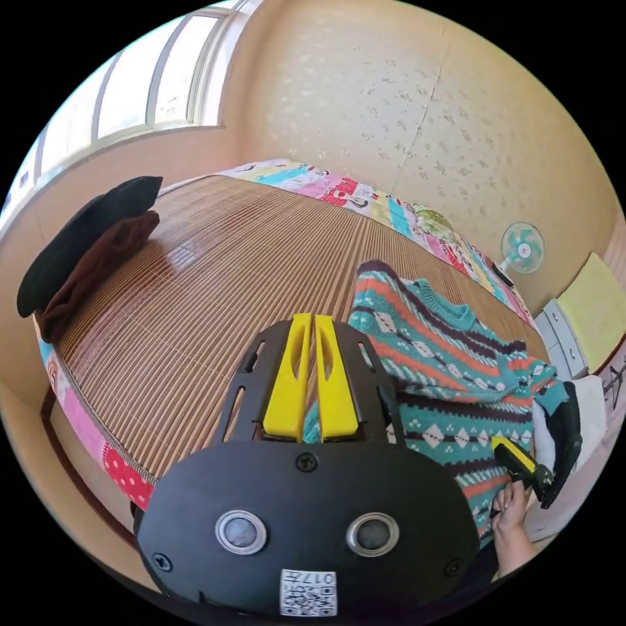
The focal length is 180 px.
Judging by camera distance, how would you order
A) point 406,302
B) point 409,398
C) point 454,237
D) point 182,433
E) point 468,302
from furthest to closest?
point 454,237
point 468,302
point 406,302
point 409,398
point 182,433

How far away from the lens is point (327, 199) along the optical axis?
74.8cm

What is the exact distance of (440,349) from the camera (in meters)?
0.32

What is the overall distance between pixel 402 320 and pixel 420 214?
123.0 cm

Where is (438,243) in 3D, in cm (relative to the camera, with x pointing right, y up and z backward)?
(71.9, 44.7, -88.6)

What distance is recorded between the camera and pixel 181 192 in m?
0.55

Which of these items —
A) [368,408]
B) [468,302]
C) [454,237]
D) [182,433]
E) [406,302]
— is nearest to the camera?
[368,408]

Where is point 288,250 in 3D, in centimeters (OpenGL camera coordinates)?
(-6.6, 16.7, -42.6)

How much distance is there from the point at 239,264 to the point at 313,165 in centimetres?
148.5

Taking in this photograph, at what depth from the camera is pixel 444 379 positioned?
25.5 cm

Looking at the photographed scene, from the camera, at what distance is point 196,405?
19.1 cm

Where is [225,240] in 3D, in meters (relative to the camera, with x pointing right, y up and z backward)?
(-0.222, 0.196, -0.400)

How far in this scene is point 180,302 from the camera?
27.3cm

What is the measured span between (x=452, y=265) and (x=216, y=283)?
3.193ft

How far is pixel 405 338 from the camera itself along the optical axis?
0.976ft

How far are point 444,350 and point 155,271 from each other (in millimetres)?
621

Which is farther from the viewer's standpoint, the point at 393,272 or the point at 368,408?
the point at 393,272

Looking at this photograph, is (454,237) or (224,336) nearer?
(224,336)

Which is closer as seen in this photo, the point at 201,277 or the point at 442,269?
the point at 201,277

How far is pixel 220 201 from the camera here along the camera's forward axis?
0.54 metres

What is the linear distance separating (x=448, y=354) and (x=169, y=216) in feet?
2.79

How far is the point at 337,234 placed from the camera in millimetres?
545

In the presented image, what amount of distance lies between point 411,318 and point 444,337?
0.340 ft
